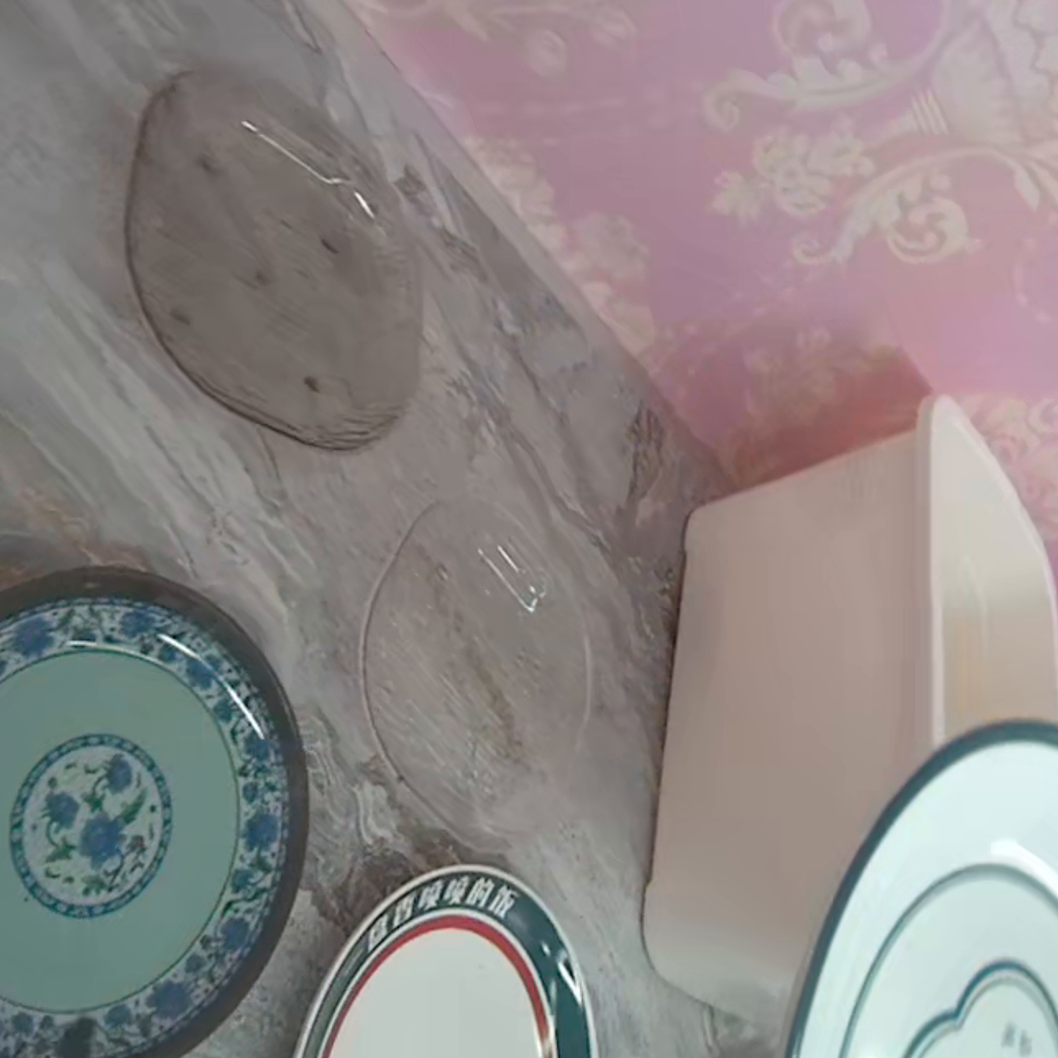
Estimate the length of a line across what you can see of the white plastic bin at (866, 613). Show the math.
Real span ≈ 31.5 cm
Edges: (653, 859), (1004, 477)
Span in the image = √((1004 − 653)² + (859 − 477)²) = 519 px
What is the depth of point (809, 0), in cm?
52.6
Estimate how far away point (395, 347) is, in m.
0.526
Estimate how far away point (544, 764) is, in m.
0.560
